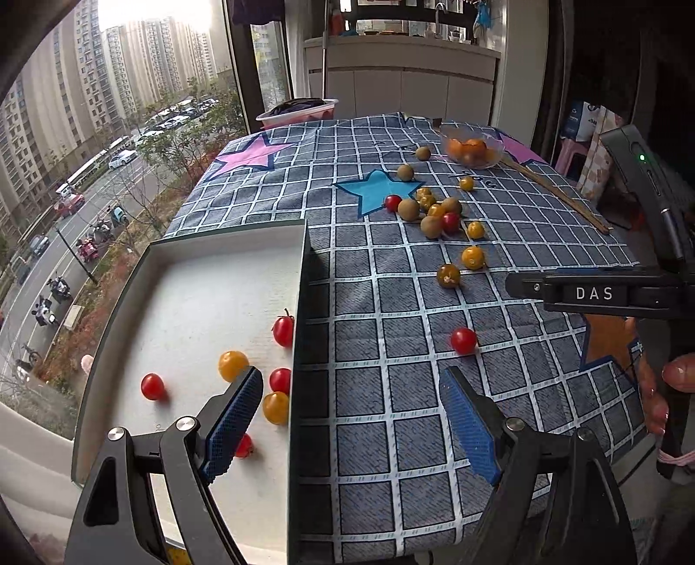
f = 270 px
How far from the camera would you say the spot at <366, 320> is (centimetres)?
22.2 centimetres.
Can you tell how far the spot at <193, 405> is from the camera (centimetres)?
Depth: 17.4 centimetres.
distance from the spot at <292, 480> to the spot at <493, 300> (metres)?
Approximately 0.221 metres.
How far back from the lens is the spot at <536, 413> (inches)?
Estimated at 6.2 inches.
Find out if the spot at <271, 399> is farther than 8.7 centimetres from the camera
Yes.
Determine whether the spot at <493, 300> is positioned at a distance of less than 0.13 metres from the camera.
No.
